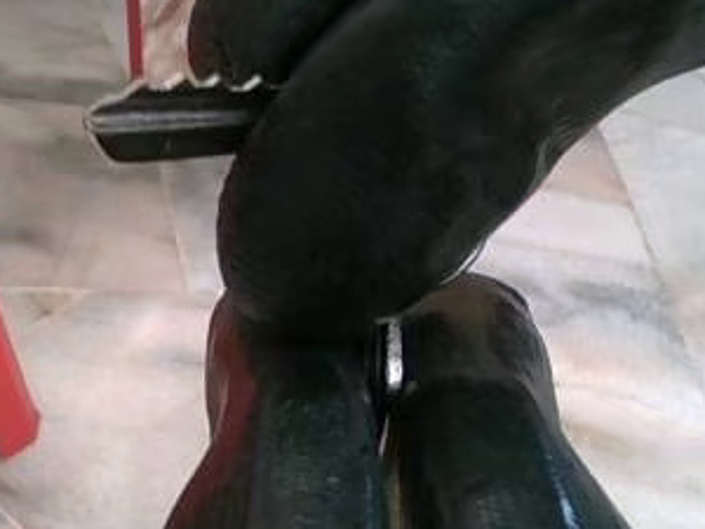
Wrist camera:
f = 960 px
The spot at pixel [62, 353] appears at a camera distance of 95cm.
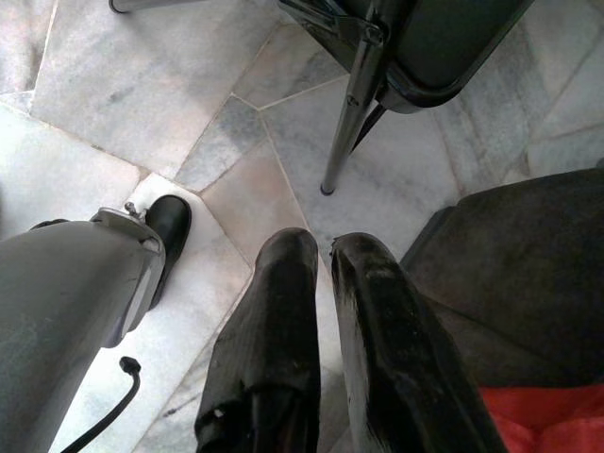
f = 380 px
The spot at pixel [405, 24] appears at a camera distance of 21cm.
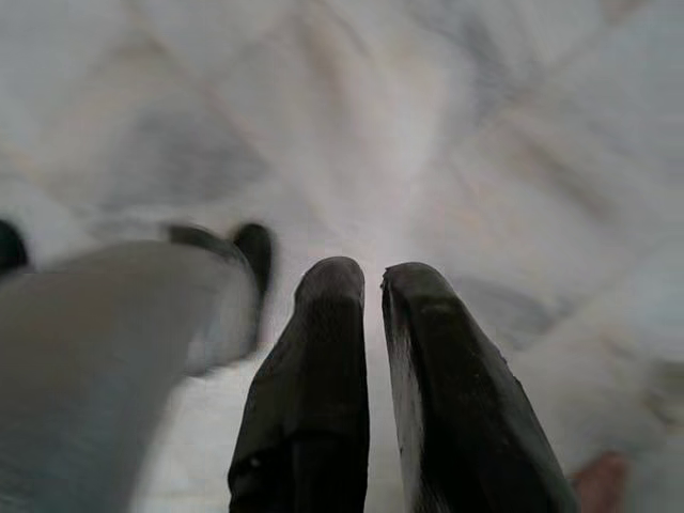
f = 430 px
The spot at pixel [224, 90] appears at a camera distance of 57cm.
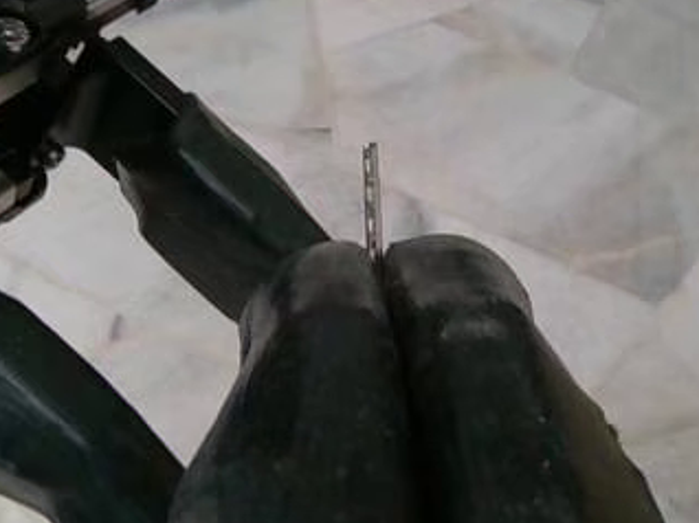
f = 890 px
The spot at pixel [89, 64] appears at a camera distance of 15cm.
